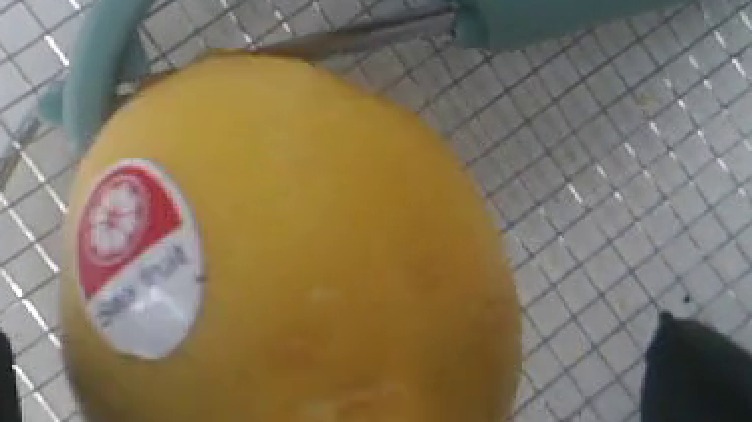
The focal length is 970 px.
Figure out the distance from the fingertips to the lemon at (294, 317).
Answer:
2.4cm
